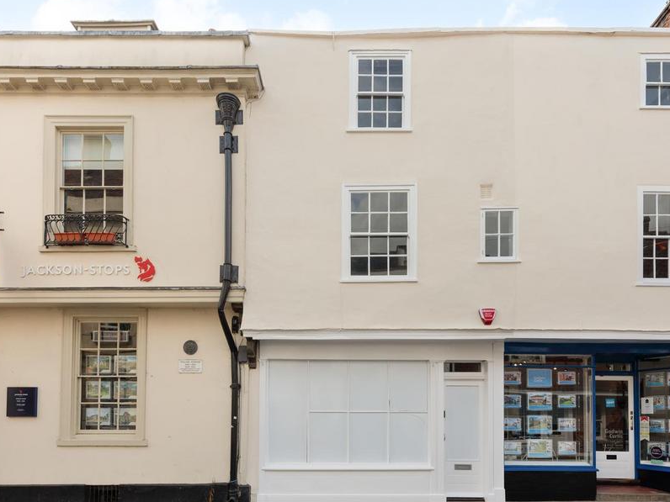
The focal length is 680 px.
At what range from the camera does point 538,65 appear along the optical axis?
11188 mm

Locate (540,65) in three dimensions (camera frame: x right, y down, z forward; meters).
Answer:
(3.40, -3.07, 11.19)

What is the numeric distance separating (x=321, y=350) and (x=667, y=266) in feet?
19.1

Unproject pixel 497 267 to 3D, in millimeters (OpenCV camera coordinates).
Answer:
(2626, 271, 10934)

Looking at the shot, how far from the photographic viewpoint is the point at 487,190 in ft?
36.4

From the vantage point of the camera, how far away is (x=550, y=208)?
11.0 m

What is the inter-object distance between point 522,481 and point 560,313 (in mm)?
2868

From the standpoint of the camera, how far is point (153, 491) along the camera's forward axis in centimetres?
1086

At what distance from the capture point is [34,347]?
11185 millimetres

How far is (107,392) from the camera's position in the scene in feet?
37.1

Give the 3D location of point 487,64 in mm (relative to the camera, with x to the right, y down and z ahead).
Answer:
(2524, -3088, 11210)

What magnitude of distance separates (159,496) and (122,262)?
12.4ft

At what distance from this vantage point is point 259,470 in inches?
429

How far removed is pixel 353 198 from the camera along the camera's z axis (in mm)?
11233

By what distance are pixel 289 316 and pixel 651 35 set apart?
757 cm

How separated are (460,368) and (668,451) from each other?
388 centimetres

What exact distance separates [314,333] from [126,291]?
9.92 ft

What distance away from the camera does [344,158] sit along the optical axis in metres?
11.2
